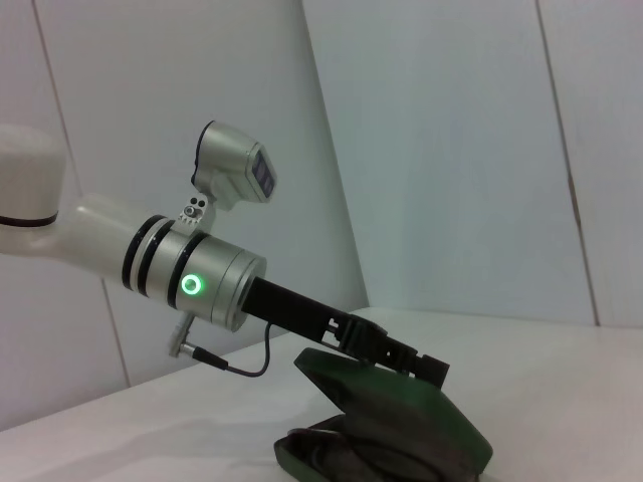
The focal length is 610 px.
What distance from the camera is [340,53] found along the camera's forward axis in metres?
0.904

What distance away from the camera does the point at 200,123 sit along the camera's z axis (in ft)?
2.824

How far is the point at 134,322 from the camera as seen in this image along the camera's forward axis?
2.659ft

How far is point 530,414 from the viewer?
1.540 ft

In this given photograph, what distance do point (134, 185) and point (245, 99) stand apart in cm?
21.2

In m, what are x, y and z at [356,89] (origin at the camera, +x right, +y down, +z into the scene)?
(0.041, -0.225, 0.896)

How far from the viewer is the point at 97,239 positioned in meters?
0.410

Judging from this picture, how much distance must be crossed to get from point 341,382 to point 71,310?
0.493 m

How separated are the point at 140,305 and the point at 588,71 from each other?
0.601m

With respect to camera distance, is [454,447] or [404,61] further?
[404,61]

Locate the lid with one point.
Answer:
(397, 407)

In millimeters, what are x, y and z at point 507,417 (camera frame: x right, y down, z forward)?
(138, 135, 473)

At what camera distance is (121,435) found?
618 millimetres

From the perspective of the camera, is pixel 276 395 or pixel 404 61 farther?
pixel 404 61

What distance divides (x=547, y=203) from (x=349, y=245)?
412mm

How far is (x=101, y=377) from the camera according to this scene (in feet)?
2.583

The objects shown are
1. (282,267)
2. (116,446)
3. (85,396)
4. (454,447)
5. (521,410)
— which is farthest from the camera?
(282,267)

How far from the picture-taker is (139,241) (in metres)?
0.407
